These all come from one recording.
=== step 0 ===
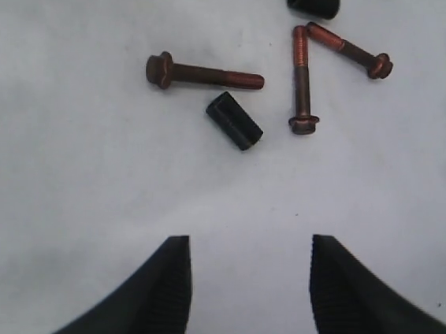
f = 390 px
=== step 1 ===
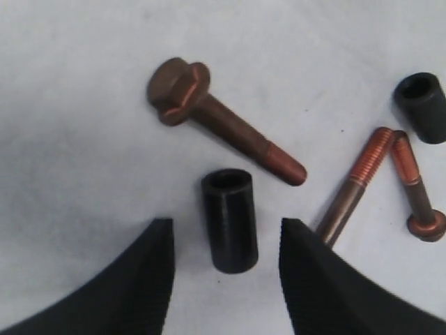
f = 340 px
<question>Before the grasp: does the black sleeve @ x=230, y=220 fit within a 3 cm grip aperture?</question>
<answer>yes</answer>
